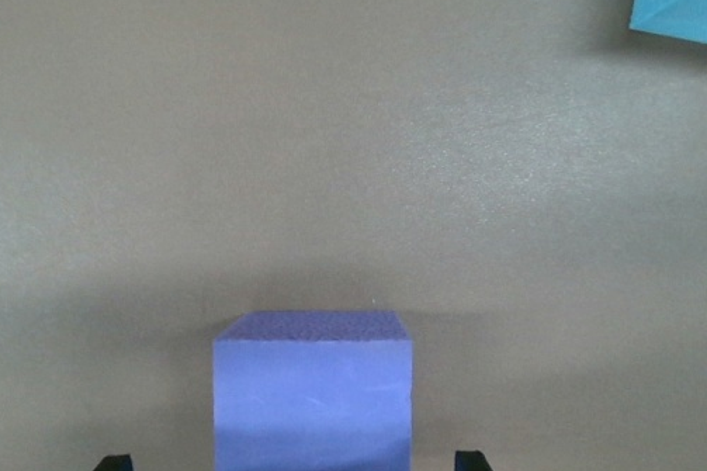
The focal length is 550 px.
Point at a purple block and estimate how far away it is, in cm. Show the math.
Pixel: (314, 418)
Endpoints: (214, 421), (411, 421)
Size in the image = 411 - 214 = 197 px
Real size ≈ 5.7 cm
Distance from the camera = focal length × real size / size in the image = 550 × 5.7 / 197 = 15.9 cm
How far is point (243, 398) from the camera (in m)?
0.156
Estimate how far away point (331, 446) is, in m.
0.158
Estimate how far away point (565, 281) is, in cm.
21.3
